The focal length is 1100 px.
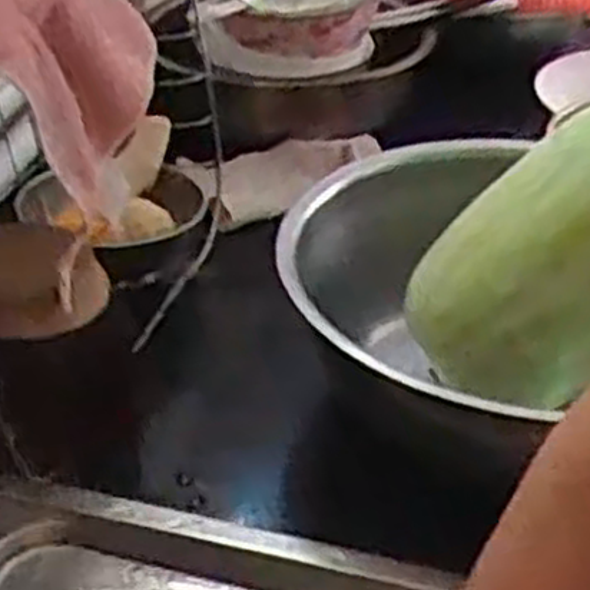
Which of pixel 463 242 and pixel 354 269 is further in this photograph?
pixel 354 269

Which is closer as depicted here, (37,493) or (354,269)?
(37,493)

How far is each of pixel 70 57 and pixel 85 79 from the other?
13 millimetres

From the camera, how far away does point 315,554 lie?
20.65 inches

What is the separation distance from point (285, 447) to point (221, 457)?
0.127 ft

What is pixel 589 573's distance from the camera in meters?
0.36

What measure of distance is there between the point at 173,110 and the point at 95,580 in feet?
1.12

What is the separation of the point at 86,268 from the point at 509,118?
1.932ft

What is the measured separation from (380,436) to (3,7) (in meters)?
0.32

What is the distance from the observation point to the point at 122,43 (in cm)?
57.7

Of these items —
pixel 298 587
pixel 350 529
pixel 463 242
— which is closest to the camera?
pixel 298 587

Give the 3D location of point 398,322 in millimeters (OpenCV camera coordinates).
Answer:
(62, 17, 664)

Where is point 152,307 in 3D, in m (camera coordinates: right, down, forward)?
(-0.090, 0.008, 0.691)

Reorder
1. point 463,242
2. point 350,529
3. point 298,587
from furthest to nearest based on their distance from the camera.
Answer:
point 350,529 → point 463,242 → point 298,587

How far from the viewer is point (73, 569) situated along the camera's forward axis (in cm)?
53.1

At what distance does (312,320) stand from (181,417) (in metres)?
0.14

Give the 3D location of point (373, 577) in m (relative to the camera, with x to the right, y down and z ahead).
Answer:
(0.037, 0.134, 0.517)

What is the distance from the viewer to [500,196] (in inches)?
22.53

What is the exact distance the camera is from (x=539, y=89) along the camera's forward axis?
939 millimetres

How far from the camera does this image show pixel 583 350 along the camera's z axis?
0.56 m

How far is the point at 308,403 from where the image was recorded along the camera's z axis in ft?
2.14

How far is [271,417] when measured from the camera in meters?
0.65

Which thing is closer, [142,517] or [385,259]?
[142,517]
